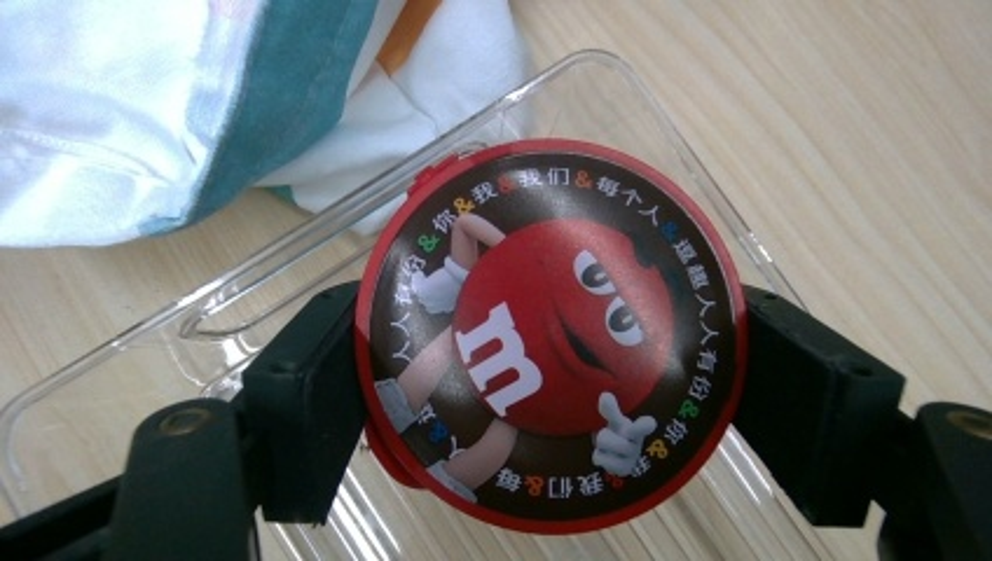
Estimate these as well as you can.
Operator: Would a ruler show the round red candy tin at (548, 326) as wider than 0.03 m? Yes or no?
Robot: Yes
